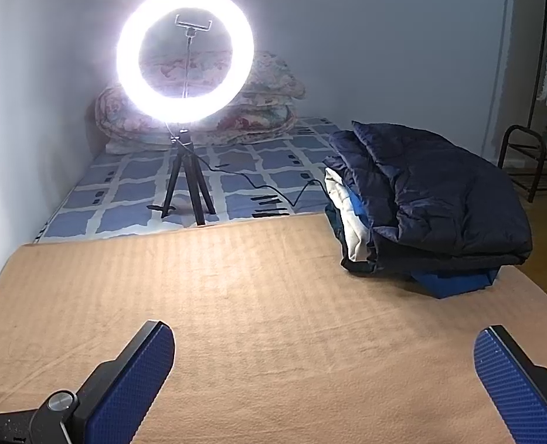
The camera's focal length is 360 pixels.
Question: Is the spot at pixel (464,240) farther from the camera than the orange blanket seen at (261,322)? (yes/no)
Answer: No

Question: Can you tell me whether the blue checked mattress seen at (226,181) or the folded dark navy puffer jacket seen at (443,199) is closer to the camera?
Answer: folded dark navy puffer jacket

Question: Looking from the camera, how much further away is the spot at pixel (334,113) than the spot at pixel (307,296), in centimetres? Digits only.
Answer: 127.5

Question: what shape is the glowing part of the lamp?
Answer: a round ring

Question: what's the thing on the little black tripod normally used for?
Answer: lighting up photos or videos

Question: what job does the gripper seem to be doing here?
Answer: folding and stacking clothes

